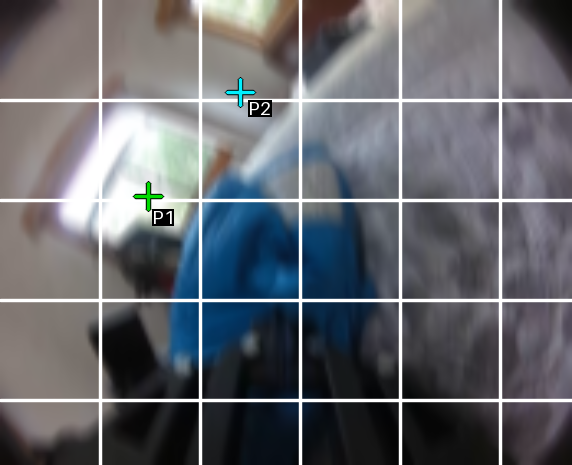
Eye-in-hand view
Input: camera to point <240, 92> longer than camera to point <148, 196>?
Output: Yes
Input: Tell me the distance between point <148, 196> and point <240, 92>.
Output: 1.80m
